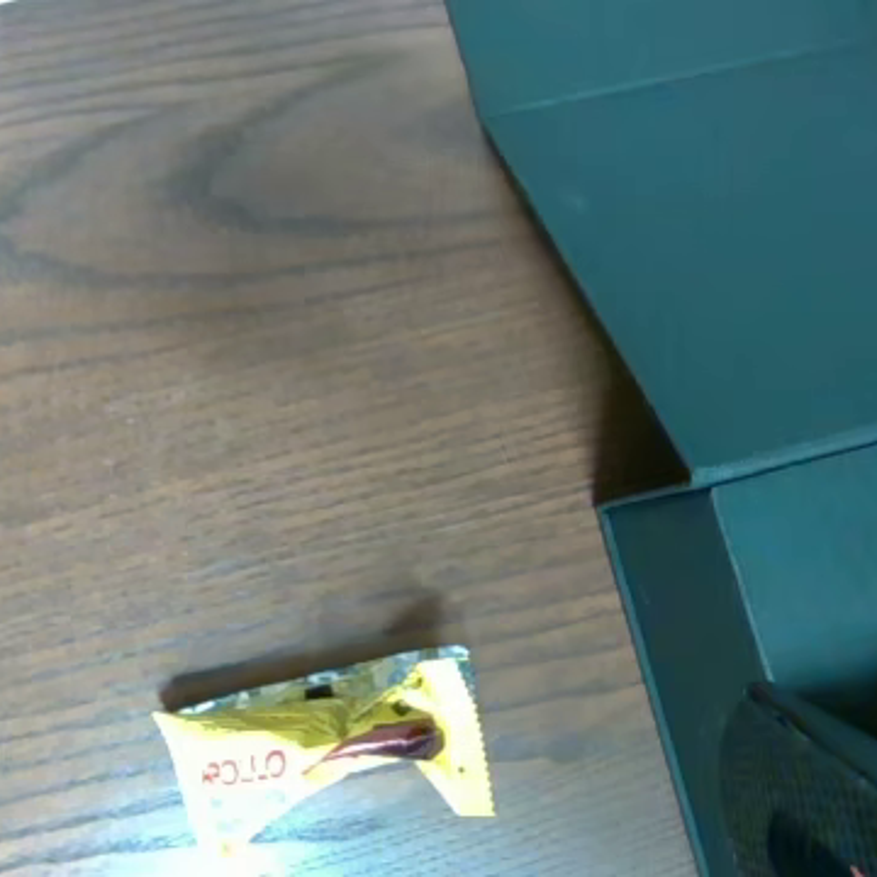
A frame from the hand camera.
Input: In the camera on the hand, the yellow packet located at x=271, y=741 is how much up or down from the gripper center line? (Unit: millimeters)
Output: down 126
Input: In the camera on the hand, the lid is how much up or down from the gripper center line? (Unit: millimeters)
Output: up 17
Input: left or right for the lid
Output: right
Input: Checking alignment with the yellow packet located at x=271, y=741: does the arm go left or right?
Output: left
